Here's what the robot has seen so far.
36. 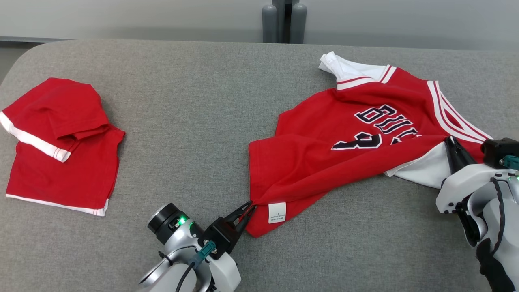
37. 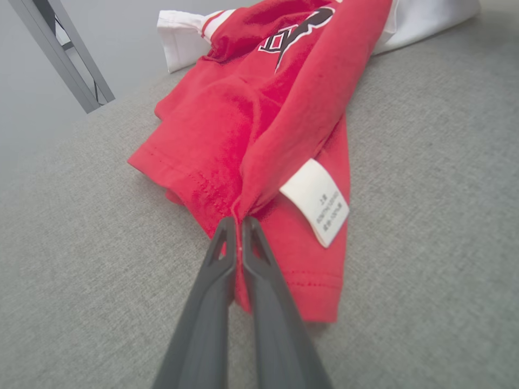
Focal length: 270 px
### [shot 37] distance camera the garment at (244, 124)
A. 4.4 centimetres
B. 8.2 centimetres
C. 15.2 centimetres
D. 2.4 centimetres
C

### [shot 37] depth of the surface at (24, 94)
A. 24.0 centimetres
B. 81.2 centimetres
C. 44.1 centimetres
C

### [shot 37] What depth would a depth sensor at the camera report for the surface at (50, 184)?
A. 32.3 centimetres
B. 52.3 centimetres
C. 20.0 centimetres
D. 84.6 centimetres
C

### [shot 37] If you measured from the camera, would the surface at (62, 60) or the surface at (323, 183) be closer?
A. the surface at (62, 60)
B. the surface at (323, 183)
B

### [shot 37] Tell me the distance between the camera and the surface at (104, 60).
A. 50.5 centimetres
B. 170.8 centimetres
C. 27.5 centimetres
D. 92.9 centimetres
A

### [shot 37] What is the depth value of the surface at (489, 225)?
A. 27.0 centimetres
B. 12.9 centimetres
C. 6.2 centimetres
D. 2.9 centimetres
B

